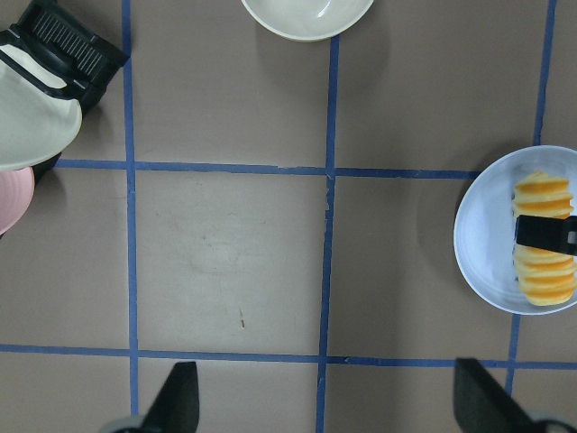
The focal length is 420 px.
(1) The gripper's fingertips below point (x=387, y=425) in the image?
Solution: no
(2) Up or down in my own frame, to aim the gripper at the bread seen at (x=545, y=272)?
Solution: down
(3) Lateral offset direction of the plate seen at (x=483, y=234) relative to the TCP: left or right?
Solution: right
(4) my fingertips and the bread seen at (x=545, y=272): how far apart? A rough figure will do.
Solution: 415 mm
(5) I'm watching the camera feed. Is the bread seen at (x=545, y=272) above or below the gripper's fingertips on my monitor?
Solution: above
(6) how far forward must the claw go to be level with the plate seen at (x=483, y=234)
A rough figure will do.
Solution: 352 mm
